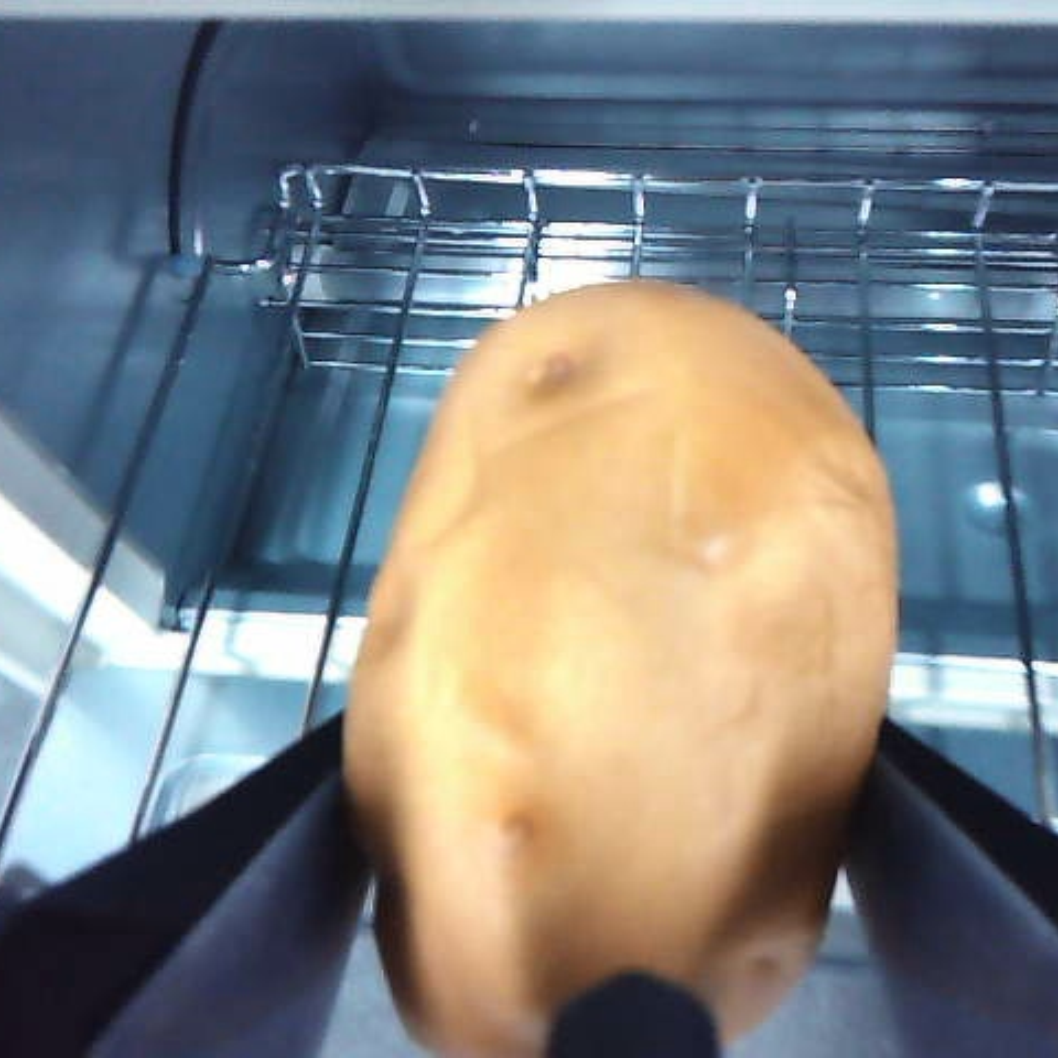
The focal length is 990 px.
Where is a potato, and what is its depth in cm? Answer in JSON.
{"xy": [627, 662], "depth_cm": 8.2}
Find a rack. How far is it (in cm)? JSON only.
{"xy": [1048, 309], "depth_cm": 26.2}
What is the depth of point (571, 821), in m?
0.081
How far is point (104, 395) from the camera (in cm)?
17.8
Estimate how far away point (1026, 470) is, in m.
0.241
